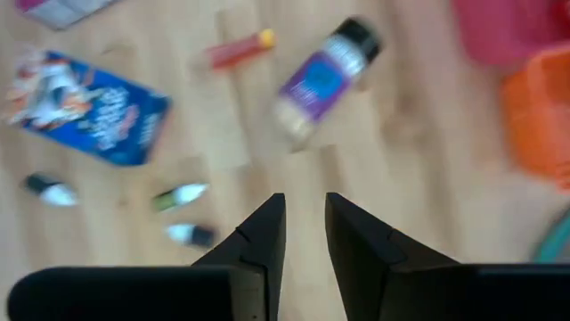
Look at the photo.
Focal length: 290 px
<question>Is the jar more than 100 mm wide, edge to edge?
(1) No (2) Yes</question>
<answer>1</answer>
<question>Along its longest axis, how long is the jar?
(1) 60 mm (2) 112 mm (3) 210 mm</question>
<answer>2</answer>
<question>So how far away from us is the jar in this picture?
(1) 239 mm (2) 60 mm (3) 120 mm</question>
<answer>1</answer>
